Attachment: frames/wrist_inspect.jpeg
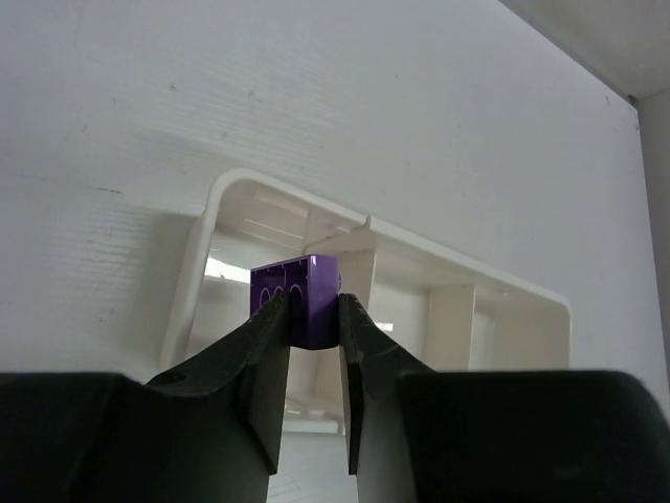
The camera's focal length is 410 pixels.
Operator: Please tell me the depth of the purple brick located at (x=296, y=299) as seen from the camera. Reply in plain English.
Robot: Approximately 145 millimetres.
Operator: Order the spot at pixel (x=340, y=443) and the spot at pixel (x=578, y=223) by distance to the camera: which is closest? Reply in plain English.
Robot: Pretty sure it's the spot at pixel (x=340, y=443).
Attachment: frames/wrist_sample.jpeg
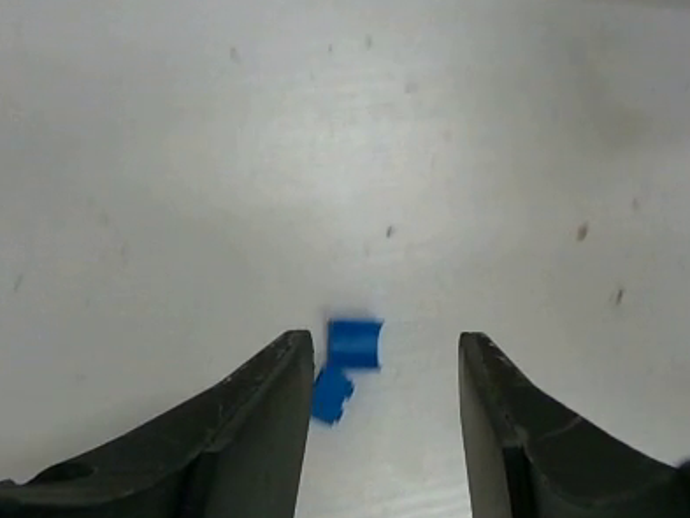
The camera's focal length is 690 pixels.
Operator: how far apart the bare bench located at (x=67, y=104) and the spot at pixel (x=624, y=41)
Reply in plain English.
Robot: 190 millimetres
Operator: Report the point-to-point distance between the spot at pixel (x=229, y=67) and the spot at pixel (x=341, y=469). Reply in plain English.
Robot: About 130 millimetres apart.
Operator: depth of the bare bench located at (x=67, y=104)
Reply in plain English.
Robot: It's about 210 millimetres away.
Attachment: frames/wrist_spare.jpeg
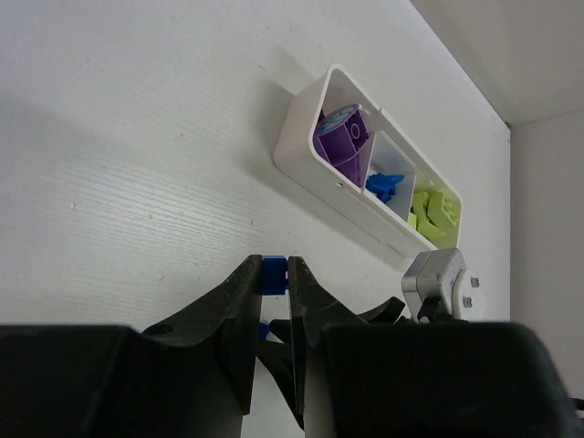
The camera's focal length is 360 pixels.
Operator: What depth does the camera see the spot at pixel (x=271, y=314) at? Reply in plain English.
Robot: Maybe 321 millimetres.
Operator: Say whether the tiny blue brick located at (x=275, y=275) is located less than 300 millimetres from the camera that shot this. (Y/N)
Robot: Y
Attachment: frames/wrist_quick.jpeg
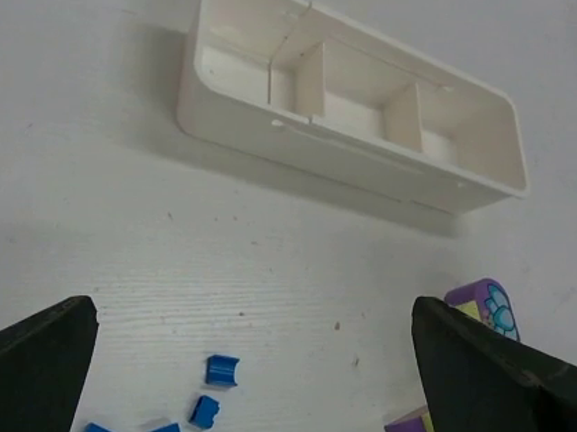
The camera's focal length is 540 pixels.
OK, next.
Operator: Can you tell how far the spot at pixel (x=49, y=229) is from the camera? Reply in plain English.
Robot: Close to 287 millimetres.
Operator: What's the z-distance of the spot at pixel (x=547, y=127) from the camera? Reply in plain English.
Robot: That's 594 millimetres.
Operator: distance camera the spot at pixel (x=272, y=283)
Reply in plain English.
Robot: Approximately 345 millimetres.
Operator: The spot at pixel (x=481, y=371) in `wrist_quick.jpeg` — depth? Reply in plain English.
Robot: Close to 104 millimetres.
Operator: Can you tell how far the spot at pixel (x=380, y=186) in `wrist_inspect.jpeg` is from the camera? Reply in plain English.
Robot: The depth is 289 millimetres.
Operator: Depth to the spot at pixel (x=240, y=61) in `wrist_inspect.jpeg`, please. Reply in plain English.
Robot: The depth is 237 millimetres.
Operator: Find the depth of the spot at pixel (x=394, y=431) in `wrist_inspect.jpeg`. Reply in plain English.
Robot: The depth is 49 millimetres.
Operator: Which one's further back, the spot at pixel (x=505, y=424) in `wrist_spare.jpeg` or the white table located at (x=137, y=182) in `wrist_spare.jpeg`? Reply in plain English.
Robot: The white table located at (x=137, y=182) in `wrist_spare.jpeg`, I'd say.
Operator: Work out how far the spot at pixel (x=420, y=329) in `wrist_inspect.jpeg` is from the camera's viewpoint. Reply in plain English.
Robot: Its depth is about 288 millimetres.
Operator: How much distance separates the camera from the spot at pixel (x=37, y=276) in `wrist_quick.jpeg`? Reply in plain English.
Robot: It's roughly 275 millimetres from the lens.
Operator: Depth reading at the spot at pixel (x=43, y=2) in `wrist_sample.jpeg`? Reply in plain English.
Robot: About 210 millimetres.
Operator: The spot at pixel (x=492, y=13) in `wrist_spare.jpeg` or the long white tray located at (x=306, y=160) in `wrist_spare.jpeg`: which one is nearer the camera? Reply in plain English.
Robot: It's the long white tray located at (x=306, y=160) in `wrist_spare.jpeg`.
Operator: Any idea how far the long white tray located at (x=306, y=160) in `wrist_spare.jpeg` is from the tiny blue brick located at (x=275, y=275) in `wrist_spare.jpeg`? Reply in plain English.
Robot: Around 171 millimetres.
